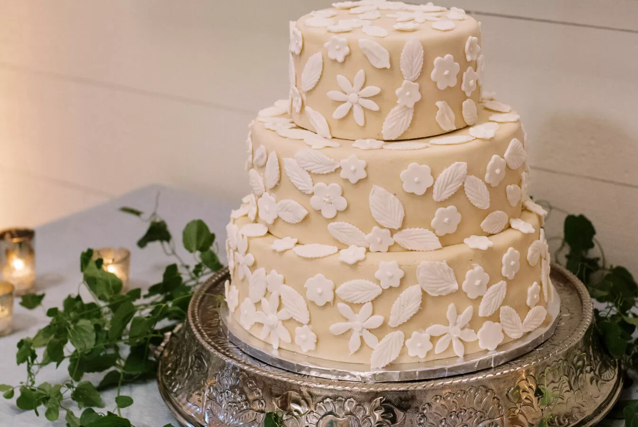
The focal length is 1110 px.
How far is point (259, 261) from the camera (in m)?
1.05
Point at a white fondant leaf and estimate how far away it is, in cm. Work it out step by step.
Location: (417, 239)
Opposite edges: (393, 236), (440, 243)
Apparent size = sqrt((440 - 393)^2 + (243 - 236)^2) = 48 px
True size: about 4.3 cm
Depth = focal length * true size / apparent size = 1110 * 4.3 / 48 = 99.4 cm
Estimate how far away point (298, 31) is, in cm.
104.2
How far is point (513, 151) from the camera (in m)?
1.04
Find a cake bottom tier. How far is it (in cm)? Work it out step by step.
Location: (391, 297)
Opposite edges: (228, 300), (552, 292)
Apparent size = sqrt((552 - 228)^2 + (300 - 292)^2) = 324 px
True size: about 29.6 cm
Depth = focal length * true size / apparent size = 1110 * 29.6 / 324 = 101.4 cm
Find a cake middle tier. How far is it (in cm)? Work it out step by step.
Location: (388, 185)
Opposite edges: (252, 188), (526, 180)
Apparent size = sqrt((526 - 252)^2 + (188 - 180)^2) = 274 px
True size: about 24.8 cm
Depth = focal length * true size / apparent size = 1110 * 24.8 / 274 = 100.5 cm
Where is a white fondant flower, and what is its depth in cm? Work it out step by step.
Location: (273, 321)
Opposite edges: (270, 295), (278, 347)
Apparent size = sqrt((278 - 270)^2 + (347 - 295)^2) = 53 px
True size: about 5.0 cm
Depth = focal length * true size / apparent size = 1110 * 5.0 / 53 = 104.7 cm
